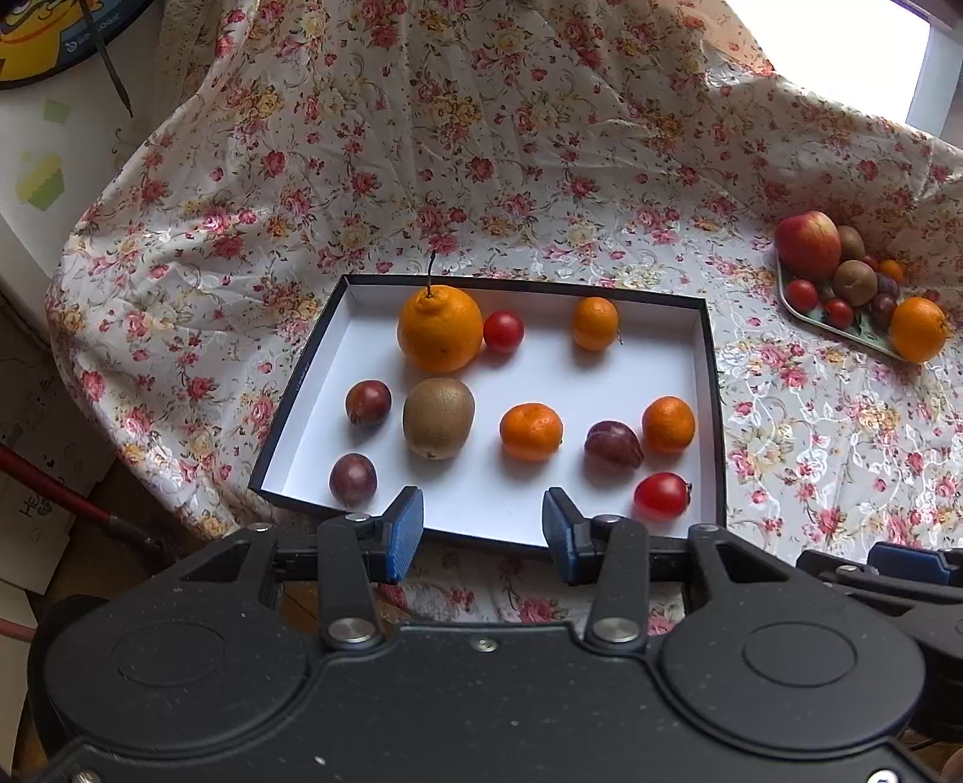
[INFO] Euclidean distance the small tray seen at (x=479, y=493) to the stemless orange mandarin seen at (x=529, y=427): 0.060m
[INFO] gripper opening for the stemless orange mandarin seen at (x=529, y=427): 0.043m
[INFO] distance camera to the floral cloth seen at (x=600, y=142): 0.415m
